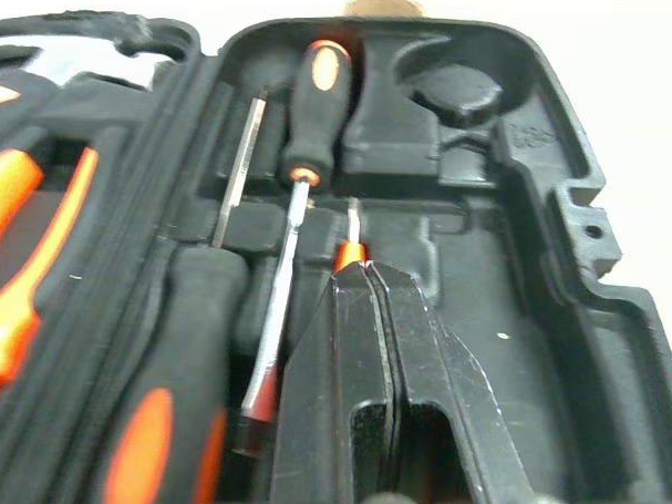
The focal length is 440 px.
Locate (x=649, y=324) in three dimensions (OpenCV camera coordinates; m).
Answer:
(0.076, 0.018, 0.106)

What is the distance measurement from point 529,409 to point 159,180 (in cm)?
13.0

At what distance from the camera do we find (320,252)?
0.418 ft

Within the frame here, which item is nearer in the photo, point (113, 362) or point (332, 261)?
point (113, 362)

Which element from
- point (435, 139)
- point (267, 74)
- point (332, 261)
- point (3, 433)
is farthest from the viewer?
point (267, 74)

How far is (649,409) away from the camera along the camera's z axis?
3.86 inches

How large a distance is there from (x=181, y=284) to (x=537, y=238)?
108mm

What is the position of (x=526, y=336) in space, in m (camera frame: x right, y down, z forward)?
(0.057, 0.025, 0.130)

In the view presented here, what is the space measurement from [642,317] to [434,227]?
6.8 centimetres

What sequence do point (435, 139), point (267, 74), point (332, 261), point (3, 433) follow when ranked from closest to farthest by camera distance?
1. point (3, 433)
2. point (332, 261)
3. point (435, 139)
4. point (267, 74)

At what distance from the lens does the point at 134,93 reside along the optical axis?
0.578ft

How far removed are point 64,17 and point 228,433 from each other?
210 mm

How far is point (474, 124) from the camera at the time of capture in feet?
0.577

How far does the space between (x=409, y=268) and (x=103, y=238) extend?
89mm

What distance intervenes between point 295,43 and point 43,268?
14.4 cm

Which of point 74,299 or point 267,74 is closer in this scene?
point 74,299

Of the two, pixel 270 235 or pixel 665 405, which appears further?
pixel 270 235

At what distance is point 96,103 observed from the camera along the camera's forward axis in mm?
171

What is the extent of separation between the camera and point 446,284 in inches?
5.61

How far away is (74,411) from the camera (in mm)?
96

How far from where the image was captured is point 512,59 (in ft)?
0.613

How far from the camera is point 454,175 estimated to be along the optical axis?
161 mm

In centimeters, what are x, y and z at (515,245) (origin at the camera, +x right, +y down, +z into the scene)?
(6.1, -0.2, 14.8)
